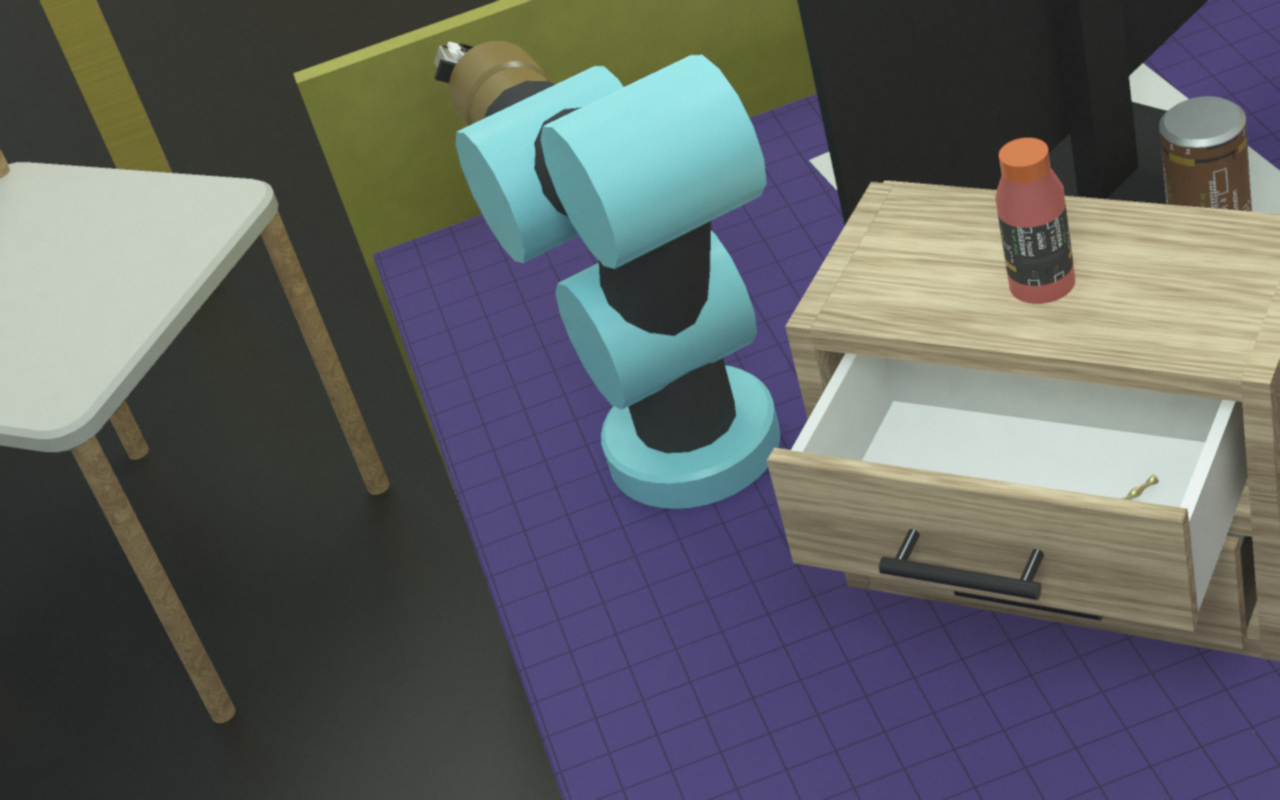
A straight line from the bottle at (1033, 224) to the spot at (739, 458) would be 0.39 meters long.
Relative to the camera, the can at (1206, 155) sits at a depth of 1.74 meters.
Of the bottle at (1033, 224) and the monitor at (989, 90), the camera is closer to the bottle.
